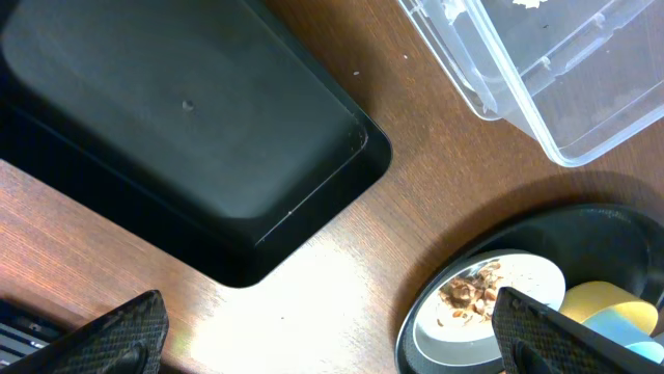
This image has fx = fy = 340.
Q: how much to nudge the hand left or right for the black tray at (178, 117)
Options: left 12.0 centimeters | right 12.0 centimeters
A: left 12.0 centimeters
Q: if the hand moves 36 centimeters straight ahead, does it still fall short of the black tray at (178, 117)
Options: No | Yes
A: No
